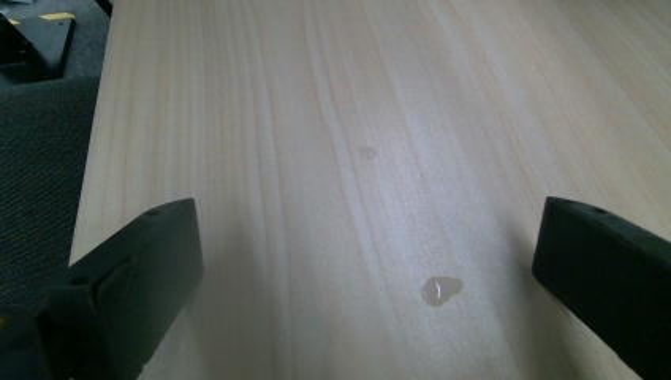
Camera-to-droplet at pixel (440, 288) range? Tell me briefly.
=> 93 millimetres from the camera.
